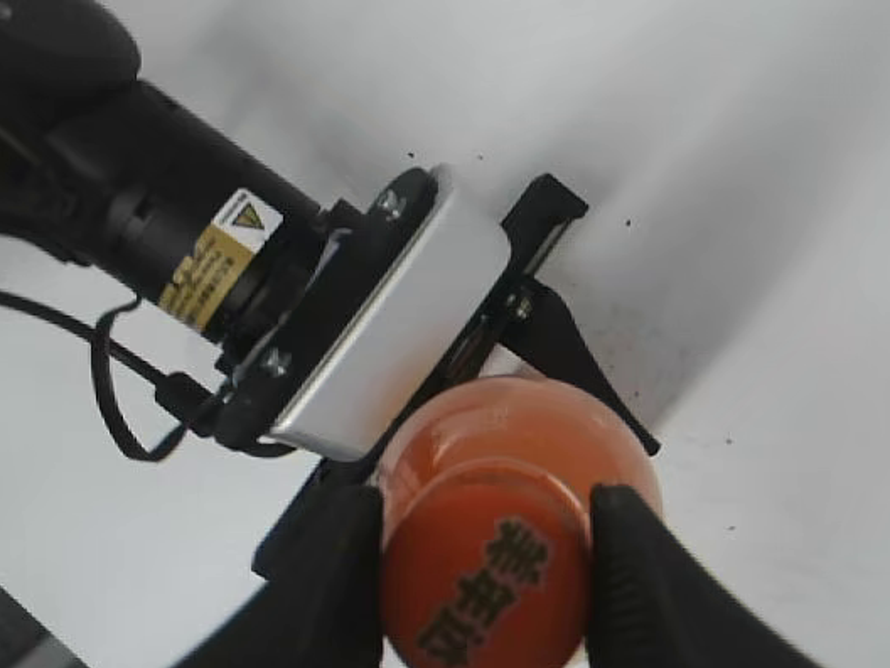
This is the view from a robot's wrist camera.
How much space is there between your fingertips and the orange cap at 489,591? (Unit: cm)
1.7 cm.

